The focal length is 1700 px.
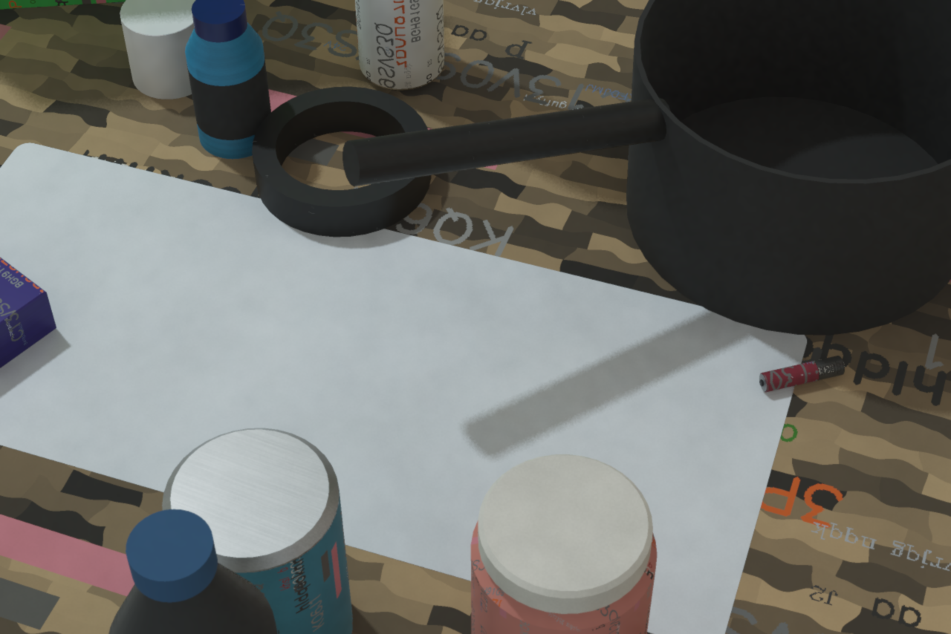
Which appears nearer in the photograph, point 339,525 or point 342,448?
point 339,525

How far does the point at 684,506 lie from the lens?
0.839m

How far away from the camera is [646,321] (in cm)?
92.1

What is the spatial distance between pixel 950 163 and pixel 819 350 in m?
0.127

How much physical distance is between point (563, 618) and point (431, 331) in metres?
0.283

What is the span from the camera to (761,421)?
34.43 inches

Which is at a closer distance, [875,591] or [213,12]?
[875,591]

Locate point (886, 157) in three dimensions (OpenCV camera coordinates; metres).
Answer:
(0.242, -0.094, 1.002)

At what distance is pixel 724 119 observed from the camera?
102.4 centimetres

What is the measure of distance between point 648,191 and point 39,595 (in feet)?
1.236

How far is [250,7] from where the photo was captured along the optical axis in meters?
1.106

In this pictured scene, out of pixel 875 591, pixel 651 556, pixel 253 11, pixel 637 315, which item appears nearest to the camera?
pixel 651 556

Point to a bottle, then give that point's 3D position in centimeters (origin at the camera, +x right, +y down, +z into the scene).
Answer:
[226, 78], at (-14.1, -13.5, 96.3)

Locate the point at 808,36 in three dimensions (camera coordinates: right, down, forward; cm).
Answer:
(19.7, -16.6, 100.4)

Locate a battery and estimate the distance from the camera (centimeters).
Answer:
(802, 373), 88.3 centimeters

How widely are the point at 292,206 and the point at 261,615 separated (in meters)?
0.374

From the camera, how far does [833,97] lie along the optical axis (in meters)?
1.031

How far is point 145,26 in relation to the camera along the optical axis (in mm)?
1013

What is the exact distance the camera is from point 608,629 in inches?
26.36
